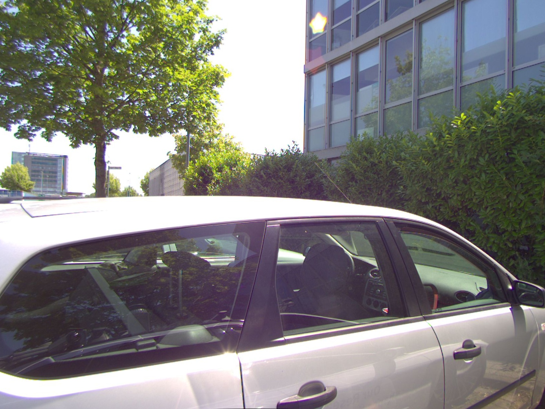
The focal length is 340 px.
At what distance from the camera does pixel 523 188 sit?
176 inches

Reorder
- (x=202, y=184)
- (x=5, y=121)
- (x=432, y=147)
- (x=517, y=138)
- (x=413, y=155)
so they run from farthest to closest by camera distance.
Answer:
1. (x=202, y=184)
2. (x=5, y=121)
3. (x=413, y=155)
4. (x=432, y=147)
5. (x=517, y=138)

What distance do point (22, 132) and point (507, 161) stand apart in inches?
467

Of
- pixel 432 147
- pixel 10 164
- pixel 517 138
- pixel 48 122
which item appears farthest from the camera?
pixel 10 164

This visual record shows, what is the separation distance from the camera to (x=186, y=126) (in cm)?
938

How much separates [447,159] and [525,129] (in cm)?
100

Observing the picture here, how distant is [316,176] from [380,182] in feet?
7.33

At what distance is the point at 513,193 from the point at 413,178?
153cm

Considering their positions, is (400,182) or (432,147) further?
(400,182)

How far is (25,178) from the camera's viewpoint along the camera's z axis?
72.4 metres

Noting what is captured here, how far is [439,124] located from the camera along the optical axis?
5.66 meters

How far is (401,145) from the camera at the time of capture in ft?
22.0

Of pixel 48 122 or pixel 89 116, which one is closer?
pixel 89 116

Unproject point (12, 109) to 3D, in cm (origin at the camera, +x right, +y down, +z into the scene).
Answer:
(-698, -244, 869)

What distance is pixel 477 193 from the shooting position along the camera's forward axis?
16.2ft

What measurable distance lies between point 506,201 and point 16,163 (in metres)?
89.9

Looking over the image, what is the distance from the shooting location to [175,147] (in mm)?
20306

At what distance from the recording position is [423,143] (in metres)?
5.74

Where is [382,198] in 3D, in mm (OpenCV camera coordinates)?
(2324, -125, 7209)

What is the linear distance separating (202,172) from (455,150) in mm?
9464

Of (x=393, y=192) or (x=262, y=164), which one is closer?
(x=393, y=192)

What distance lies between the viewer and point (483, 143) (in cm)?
499

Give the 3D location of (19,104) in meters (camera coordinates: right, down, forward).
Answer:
(-6.22, -2.36, 8.00)
